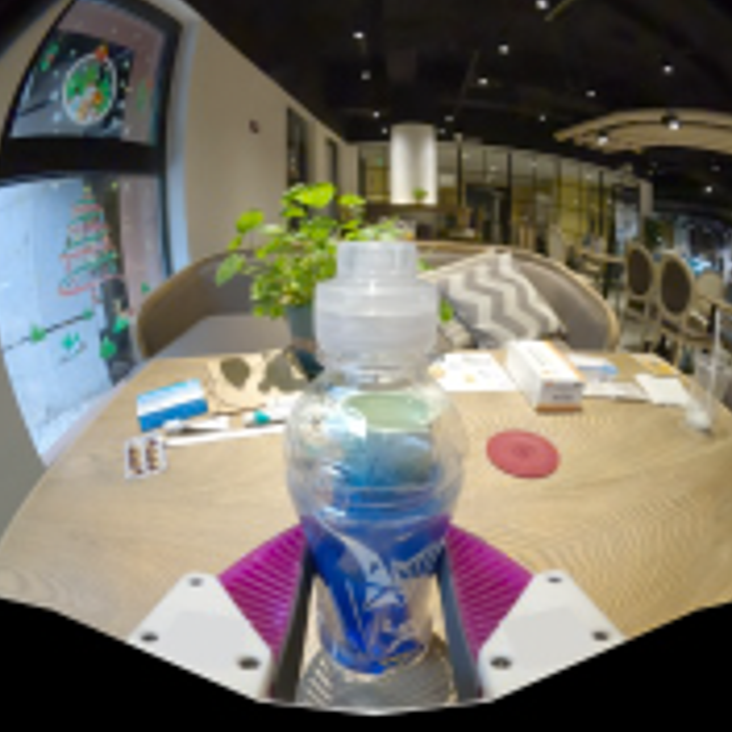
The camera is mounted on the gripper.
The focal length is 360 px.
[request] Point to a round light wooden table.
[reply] (617, 526)
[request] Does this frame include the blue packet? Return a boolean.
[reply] true
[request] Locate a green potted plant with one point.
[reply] (305, 247)
